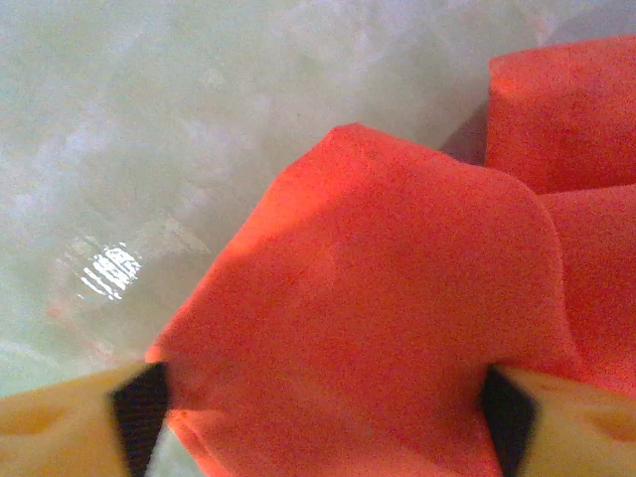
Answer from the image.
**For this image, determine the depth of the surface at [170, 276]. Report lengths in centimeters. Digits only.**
10.2

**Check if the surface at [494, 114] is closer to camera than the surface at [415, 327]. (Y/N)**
N

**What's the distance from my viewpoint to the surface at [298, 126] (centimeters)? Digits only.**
9.9

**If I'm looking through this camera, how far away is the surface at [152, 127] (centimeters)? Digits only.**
9.6

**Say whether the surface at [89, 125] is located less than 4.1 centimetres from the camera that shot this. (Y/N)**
N

